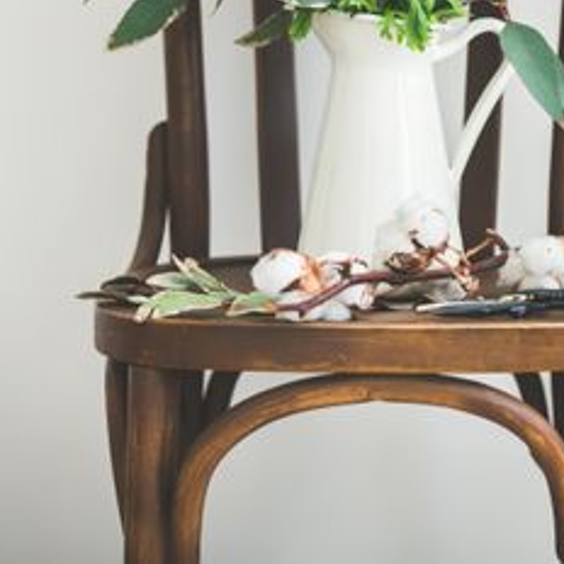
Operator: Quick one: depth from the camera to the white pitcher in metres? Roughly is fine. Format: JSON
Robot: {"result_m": 1.8}
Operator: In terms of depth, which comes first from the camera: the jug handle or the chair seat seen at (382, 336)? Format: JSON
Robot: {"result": "chair seat"}
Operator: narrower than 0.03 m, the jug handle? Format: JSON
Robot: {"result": false}
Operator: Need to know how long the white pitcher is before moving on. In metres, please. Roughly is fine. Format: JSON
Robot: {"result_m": 0.2}
